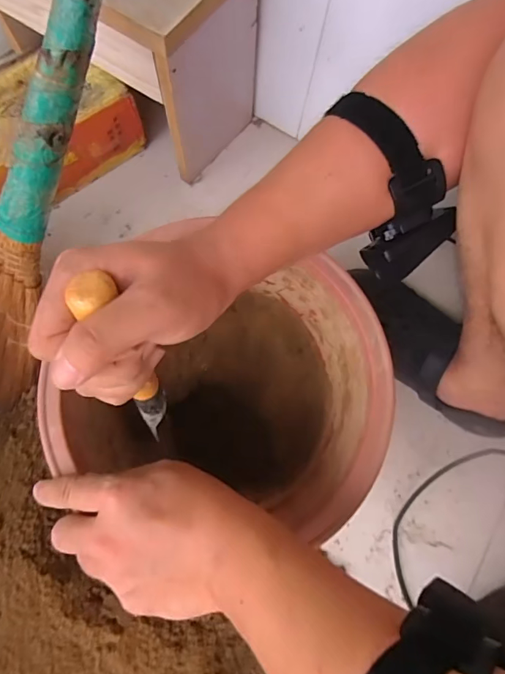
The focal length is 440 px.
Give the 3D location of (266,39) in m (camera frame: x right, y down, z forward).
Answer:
(0.016, -0.359, 0.469)

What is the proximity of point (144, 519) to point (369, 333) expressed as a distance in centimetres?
21.7

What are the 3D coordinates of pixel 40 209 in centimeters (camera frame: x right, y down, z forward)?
(-19.7, -12.2, 38.1)

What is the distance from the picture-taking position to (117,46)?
0.399 m

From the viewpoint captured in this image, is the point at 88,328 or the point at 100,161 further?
the point at 100,161

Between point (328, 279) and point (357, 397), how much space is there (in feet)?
0.336

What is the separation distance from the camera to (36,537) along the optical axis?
40.3 cm

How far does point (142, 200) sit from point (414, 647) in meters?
0.538

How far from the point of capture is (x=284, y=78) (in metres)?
0.511

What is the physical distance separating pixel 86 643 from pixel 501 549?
42.2 centimetres

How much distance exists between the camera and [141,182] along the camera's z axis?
0.580 metres

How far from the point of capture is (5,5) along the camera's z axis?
44.3 centimetres

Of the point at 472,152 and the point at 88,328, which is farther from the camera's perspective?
the point at 472,152

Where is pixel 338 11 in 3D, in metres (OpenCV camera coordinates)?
(0.088, -0.338, 0.402)

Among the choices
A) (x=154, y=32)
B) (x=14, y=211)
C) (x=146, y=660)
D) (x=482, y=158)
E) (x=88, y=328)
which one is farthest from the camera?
(x=146, y=660)

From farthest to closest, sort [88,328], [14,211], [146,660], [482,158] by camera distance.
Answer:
[146,660] > [14,211] > [482,158] > [88,328]

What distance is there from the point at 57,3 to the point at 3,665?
51.5 centimetres

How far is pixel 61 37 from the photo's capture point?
0.285m

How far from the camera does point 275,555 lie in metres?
0.264

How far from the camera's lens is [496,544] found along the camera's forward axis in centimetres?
52.0

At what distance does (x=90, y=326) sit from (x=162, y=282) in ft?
0.125

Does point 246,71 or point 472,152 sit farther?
point 246,71

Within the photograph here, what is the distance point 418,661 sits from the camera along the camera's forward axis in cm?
20.1
